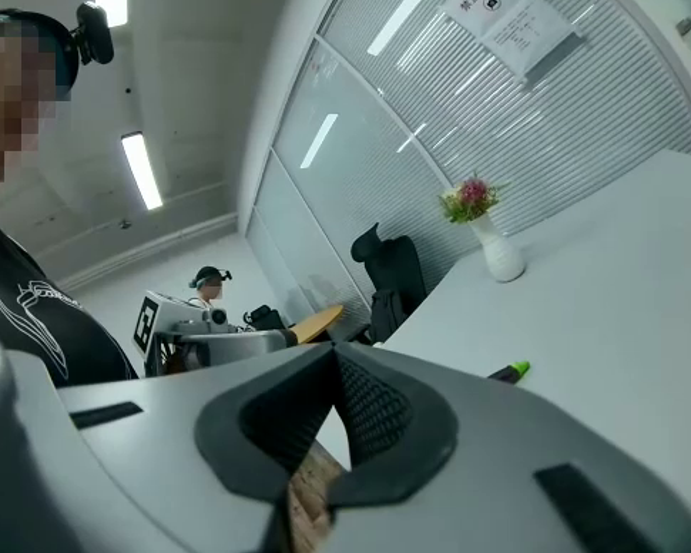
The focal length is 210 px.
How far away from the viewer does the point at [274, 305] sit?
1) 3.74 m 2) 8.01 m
1
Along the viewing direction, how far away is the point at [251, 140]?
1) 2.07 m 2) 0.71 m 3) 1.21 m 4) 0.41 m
1
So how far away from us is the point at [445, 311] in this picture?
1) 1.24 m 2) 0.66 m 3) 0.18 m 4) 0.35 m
2
